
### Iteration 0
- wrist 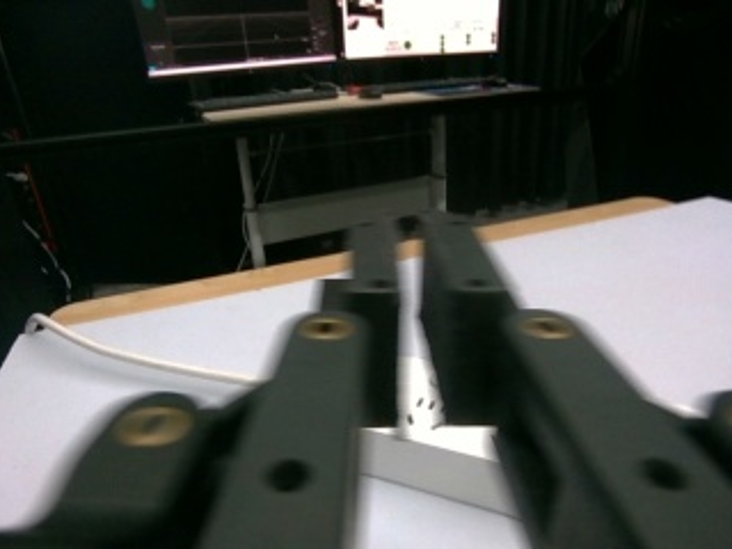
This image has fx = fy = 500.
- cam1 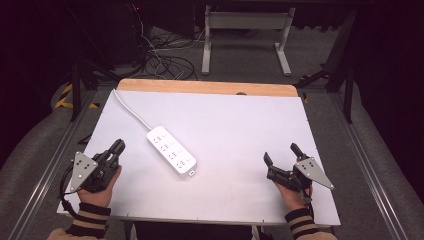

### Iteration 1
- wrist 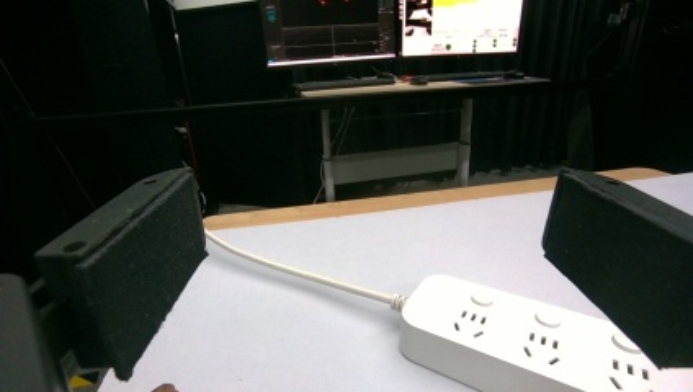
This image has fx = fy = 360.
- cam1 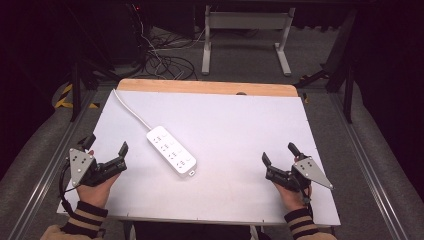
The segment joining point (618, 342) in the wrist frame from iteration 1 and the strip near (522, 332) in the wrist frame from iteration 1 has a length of 5.1 cm.
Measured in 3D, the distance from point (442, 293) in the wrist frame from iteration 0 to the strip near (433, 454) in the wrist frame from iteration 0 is 16.4 cm.
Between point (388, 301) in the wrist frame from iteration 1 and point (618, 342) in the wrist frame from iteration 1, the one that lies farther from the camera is point (388, 301) in the wrist frame from iteration 1.
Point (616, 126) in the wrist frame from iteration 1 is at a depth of 122.6 cm.
